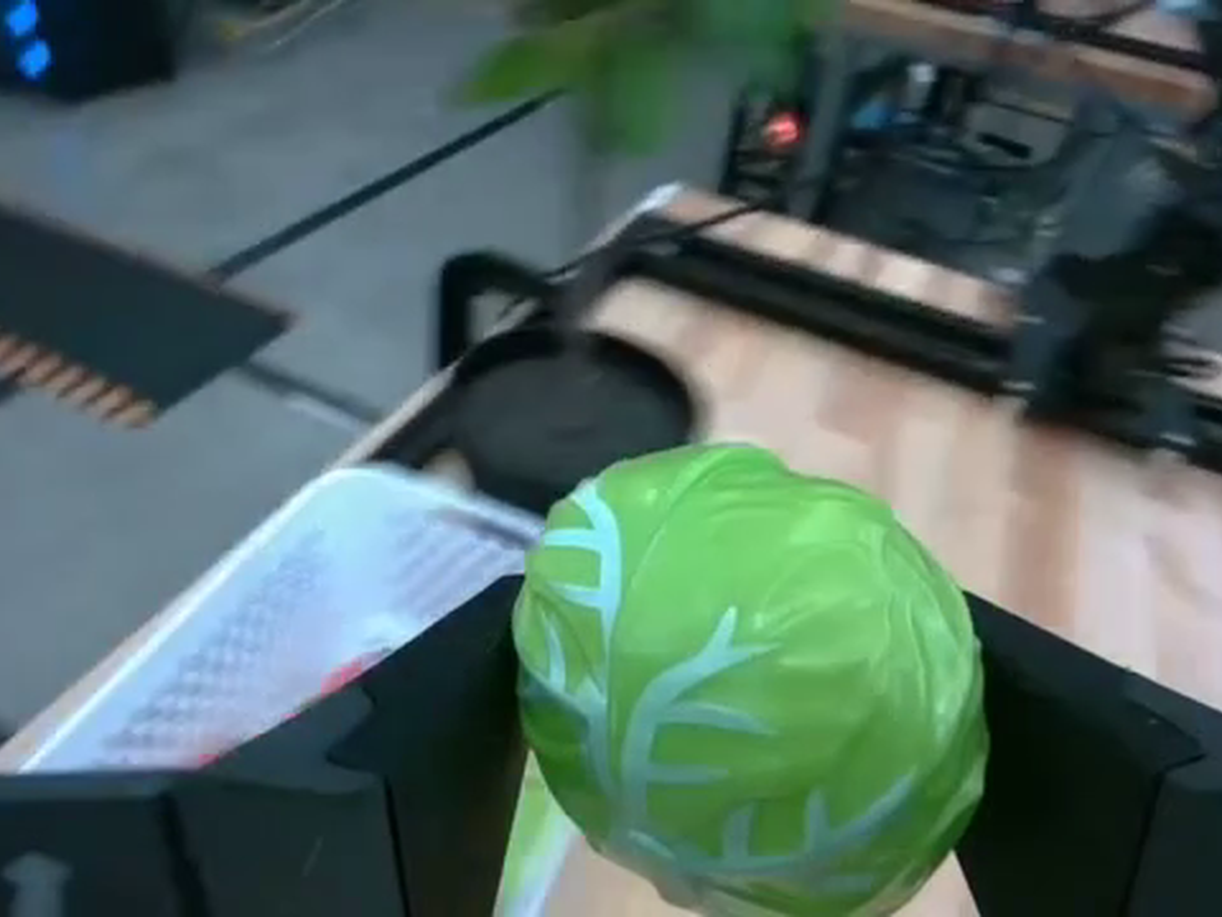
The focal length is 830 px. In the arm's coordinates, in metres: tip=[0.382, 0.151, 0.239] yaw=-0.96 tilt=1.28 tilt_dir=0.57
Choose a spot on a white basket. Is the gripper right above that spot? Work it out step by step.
White basket: pixel (380, 548)
Where the gripper would land: (711, 610)
Gap right in the picture ~ -0.099 m
Gap up in the picture ~ 0.189 m
Picture right, in the arm's axes = (cos(yaw), sin(yaw)) = (cos(-0.96), sin(-0.96)) = (0.574, -0.819)
Picture up, in the arm's axes = (-sin(yaw), cos(yaw)) = (0.819, 0.574)
Move = gap right * picture right + gap up * picture up = -0.099 * (0.574, -0.819) + 0.189 * (0.819, 0.574) = (0.098, 0.190) m
Goal = tip + move = (0.382, 0.151) + (0.098, 0.190) = (0.480, 0.341) m
Distance to move = sqrt(0.098**2 + 0.190**2) = 0.214 m
Lined up (within 0.02 m)? 0.214 >= 0.02, so no
